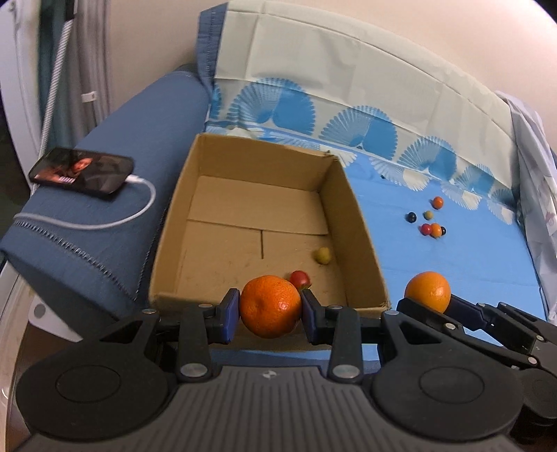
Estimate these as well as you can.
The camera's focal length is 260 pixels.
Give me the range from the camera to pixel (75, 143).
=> Approximately 654 mm.
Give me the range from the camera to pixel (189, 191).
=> Approximately 434 mm.
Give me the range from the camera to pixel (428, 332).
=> Approximately 74 mm.
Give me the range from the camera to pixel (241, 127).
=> Approximately 724 mm.
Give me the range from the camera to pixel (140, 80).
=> Approximately 795 mm.
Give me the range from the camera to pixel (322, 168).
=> Approximately 521 mm.
